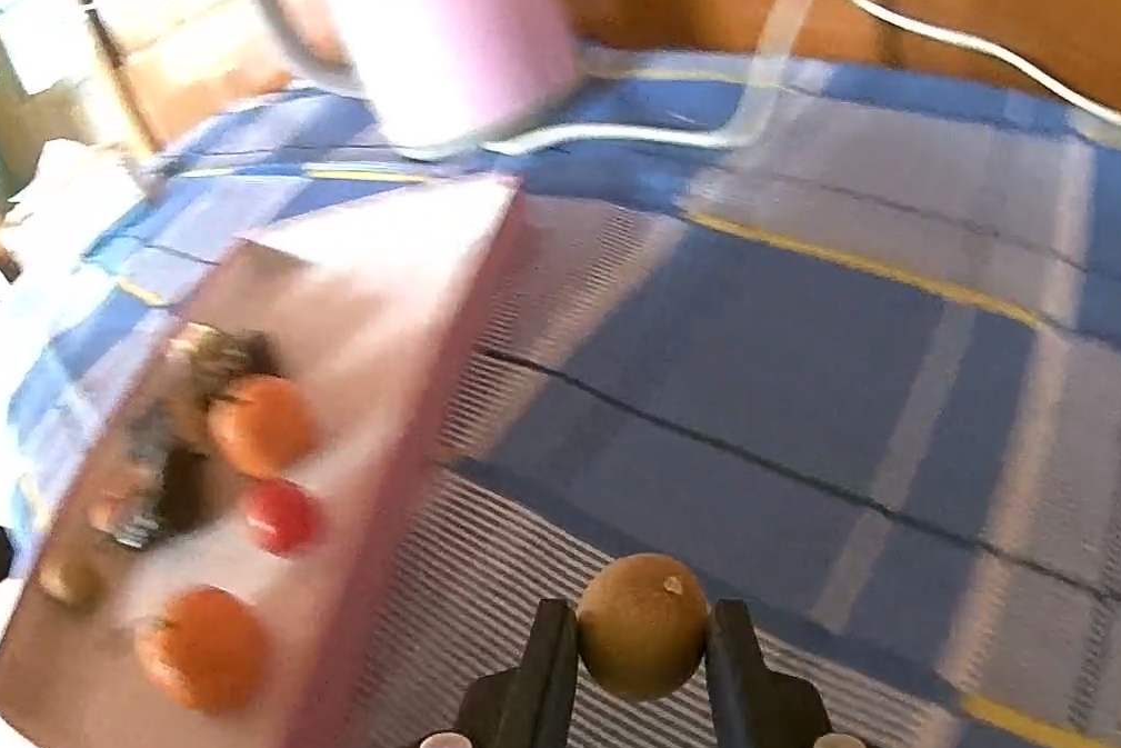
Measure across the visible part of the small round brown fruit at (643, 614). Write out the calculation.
True span ~ 2.7 cm
Opposite edges: (636, 555), (653, 699)
Span in the image = sqrt((653 - 636)**2 + (699 - 555)**2) = 145 px
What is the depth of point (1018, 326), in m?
0.229
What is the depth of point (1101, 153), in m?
0.275
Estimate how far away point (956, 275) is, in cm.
25.2
